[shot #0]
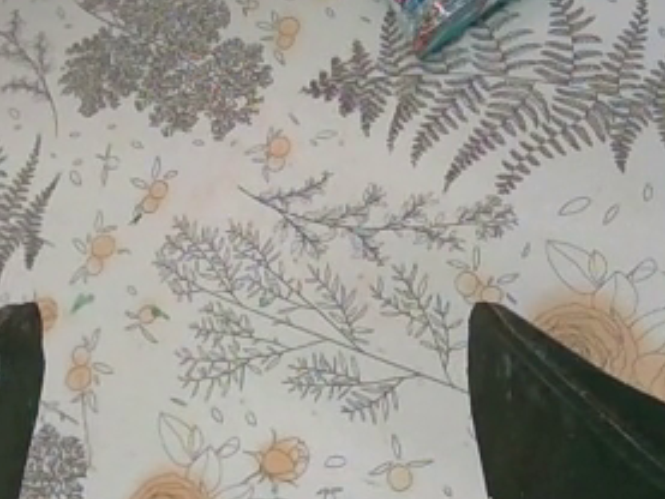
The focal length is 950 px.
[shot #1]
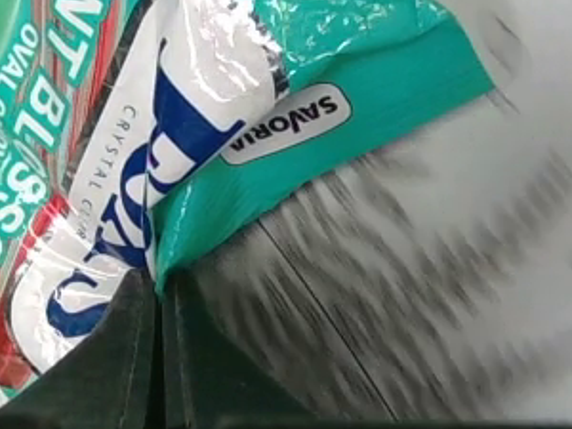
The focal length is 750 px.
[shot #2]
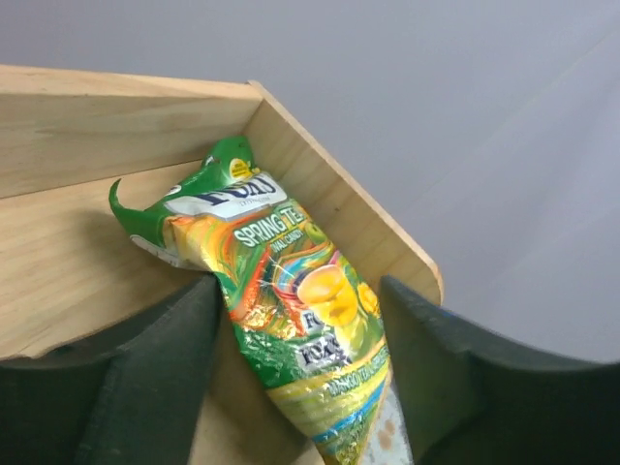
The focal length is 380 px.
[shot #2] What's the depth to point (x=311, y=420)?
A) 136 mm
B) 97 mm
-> A) 136 mm
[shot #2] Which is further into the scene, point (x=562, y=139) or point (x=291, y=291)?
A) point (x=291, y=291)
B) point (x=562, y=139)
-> B) point (x=562, y=139)
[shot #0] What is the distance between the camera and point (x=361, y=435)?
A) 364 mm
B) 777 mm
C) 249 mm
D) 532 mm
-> A) 364 mm
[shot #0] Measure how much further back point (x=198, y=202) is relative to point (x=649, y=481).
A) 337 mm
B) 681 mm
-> A) 337 mm
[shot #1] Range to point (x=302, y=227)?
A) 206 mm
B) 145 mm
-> B) 145 mm
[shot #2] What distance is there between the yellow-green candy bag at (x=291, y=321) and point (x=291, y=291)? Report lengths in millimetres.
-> 17 mm
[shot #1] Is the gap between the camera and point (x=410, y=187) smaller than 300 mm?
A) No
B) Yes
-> B) Yes
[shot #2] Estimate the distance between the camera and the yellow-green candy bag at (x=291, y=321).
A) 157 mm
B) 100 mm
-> A) 157 mm
